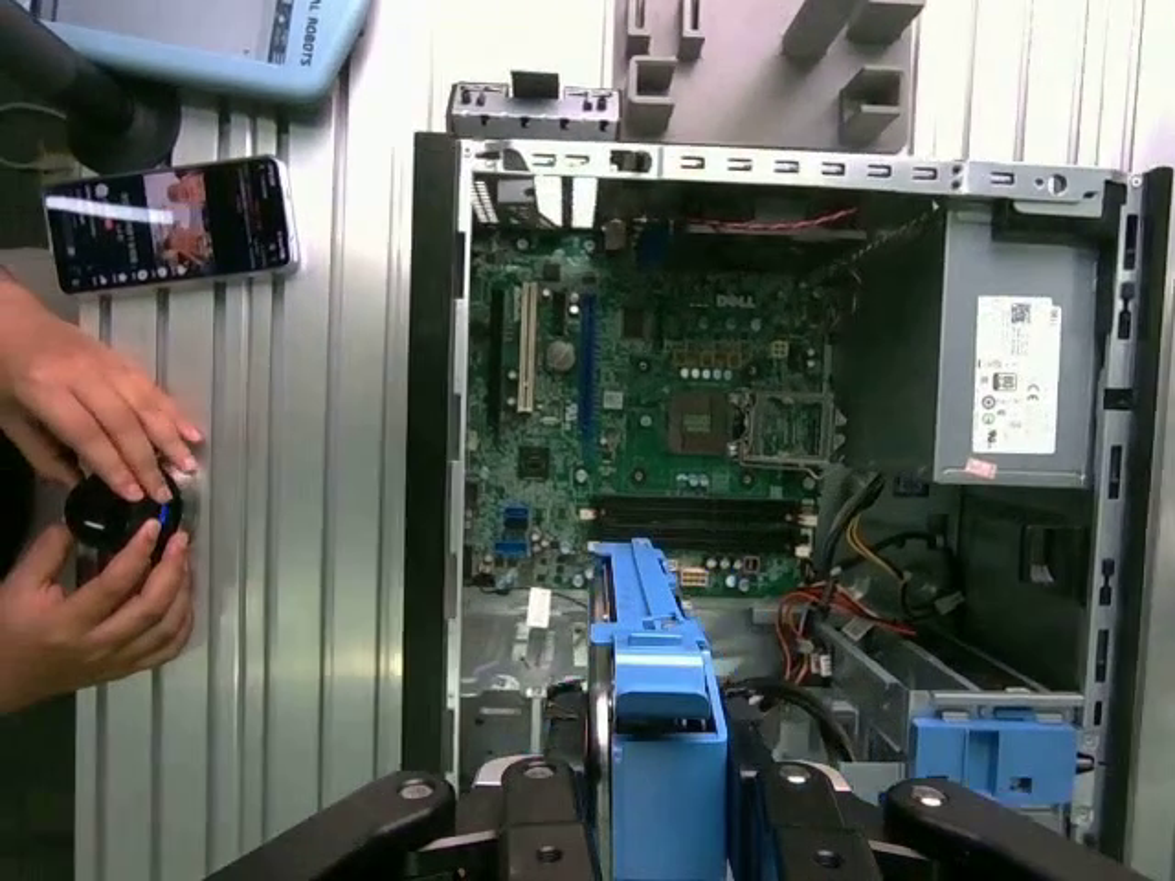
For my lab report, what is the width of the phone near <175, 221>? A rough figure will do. about 7 cm
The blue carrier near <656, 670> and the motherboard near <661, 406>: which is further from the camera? the motherboard
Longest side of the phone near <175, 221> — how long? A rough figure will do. about 17 cm
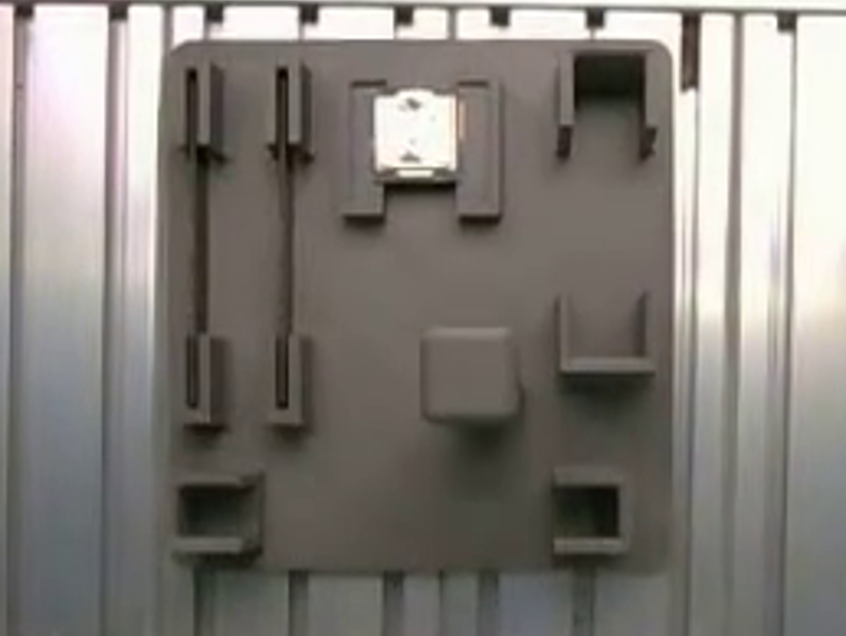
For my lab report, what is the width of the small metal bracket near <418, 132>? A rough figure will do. about 3 cm
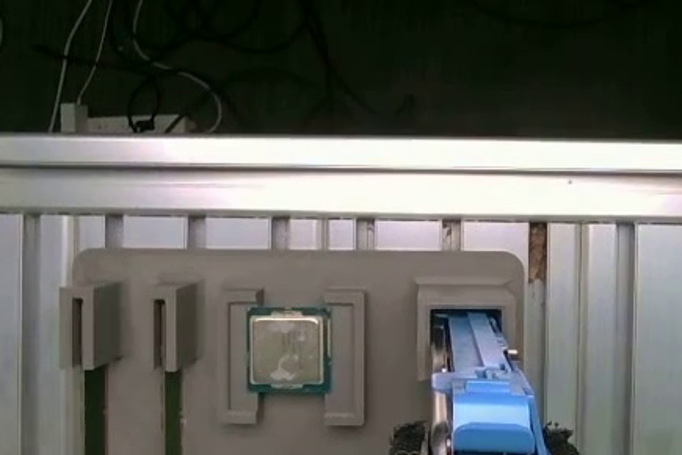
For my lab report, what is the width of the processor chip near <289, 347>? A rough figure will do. about 4 cm
